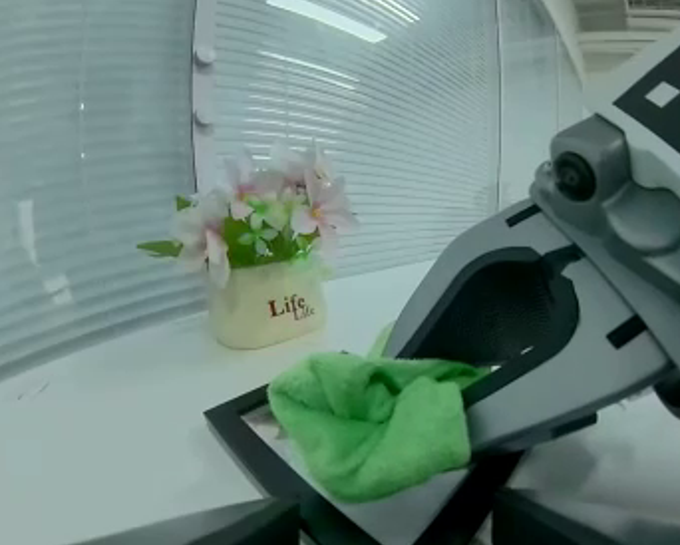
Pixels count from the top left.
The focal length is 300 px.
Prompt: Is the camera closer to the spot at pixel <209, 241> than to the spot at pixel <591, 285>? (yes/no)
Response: no

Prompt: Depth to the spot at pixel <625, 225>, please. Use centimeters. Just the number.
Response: 8.4

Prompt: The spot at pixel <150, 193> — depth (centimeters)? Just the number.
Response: 40.7

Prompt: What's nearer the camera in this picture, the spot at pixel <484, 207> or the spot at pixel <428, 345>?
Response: spot at pixel <428, 345>

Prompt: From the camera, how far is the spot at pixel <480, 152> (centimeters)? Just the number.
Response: 95.2

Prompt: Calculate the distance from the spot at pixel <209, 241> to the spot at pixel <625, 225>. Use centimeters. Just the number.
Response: 24.8

